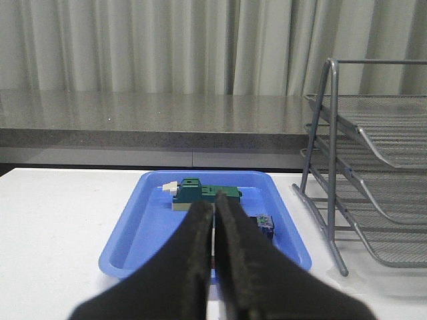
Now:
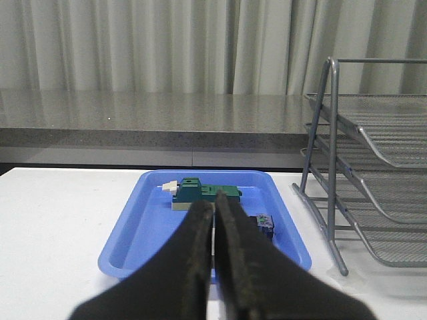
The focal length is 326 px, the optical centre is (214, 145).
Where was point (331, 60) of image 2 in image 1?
[330, 61]
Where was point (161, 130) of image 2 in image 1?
[161, 130]
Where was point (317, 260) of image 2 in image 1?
[317, 260]
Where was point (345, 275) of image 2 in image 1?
[345, 275]
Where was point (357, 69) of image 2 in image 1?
[357, 69]
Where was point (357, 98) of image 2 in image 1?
[357, 99]
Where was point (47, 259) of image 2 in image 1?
[47, 260]
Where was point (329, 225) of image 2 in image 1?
[329, 226]
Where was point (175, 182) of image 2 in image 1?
[175, 182]
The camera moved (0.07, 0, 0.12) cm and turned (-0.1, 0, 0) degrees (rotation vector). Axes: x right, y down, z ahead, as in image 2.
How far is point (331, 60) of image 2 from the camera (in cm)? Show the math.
Match in image 1: (330, 61)
Lens distortion: small
Corrected for the turn = (330, 61) rotated by (0.1, 0, 0) degrees = (330, 60)
Shift in x = 330 − 331 = -1 px, too small to triangulate
Estimated depth ≈ 47.4 cm
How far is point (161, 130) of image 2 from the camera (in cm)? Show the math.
Match in image 1: (161, 130)
Lens distortion: small
Corrected for the turn = (161, 130) rotated by (0.1, 0, 0) degrees = (161, 129)
Shift in y = 129 − 130 = -1 px, too small to triangulate
Estimated depth ≈ 74.3 cm
